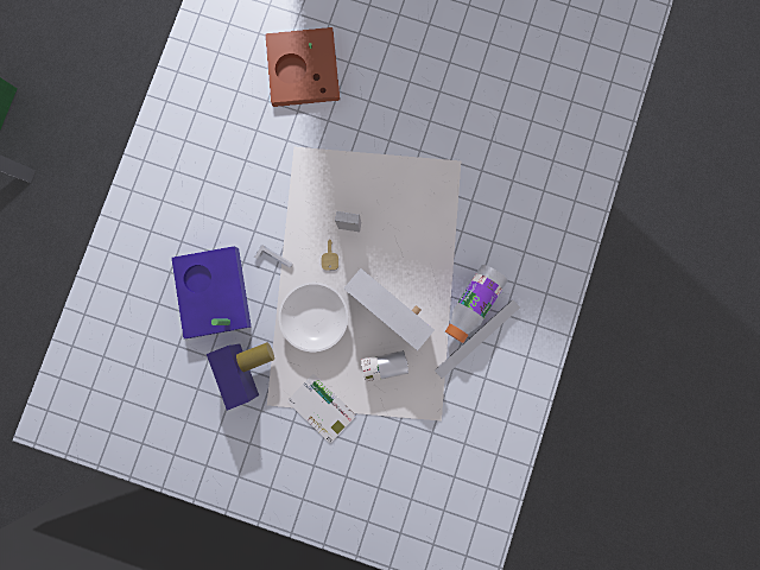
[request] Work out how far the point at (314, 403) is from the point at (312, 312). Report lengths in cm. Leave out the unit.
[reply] 13
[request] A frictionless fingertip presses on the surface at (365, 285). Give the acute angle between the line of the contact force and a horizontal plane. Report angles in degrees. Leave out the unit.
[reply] 90
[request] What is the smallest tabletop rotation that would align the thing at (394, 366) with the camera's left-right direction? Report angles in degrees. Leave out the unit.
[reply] 12
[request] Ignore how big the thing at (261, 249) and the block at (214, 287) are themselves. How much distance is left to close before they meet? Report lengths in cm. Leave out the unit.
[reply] 2
